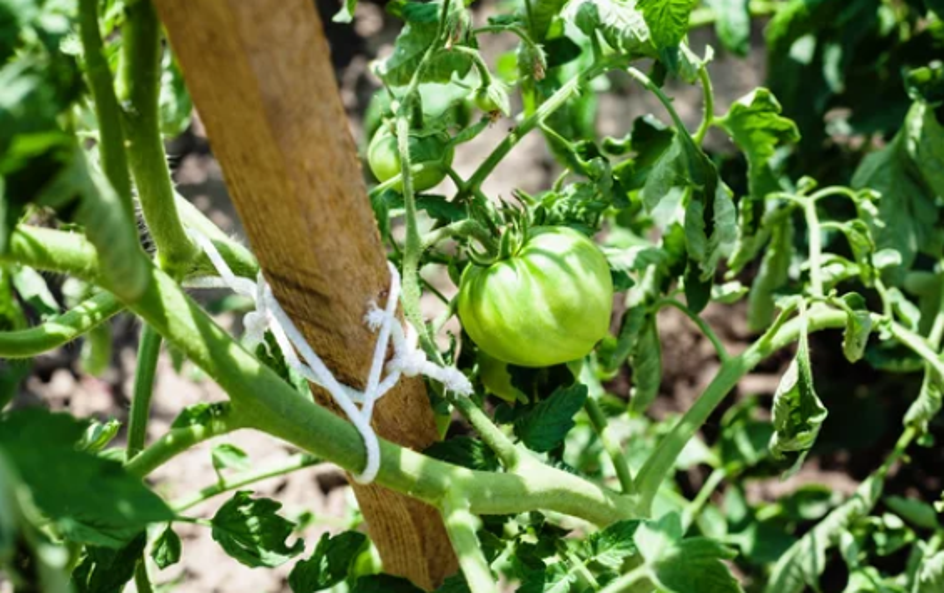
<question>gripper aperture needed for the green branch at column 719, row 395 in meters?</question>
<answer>0.009 meters</answer>
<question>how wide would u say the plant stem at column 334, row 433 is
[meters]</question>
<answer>0.015 meters</answer>
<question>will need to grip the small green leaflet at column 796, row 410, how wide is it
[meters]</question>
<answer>0.023 meters</answer>
